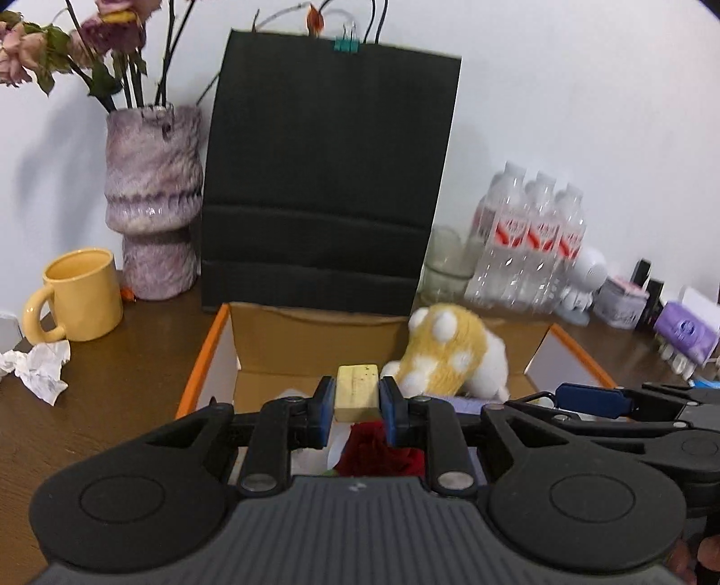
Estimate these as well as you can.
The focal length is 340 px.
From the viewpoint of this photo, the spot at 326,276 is 0.38 meters away.
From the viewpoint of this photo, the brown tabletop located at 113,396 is 0.23 meters away.
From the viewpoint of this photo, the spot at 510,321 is 0.32 meters away.
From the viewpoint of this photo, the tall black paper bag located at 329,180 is 0.34 meters away.
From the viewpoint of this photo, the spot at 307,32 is 0.32 meters away.
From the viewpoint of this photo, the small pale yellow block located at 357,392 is 0.13 meters away.
